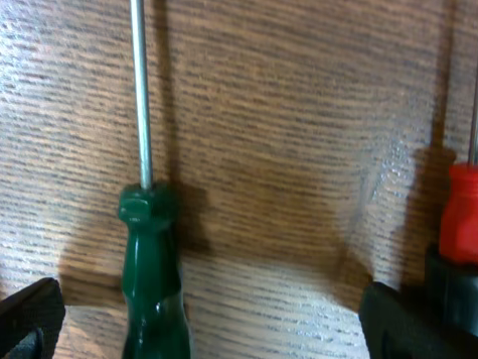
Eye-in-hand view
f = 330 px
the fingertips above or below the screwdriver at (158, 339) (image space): Above.
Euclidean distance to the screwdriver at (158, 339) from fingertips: 1.9 cm.
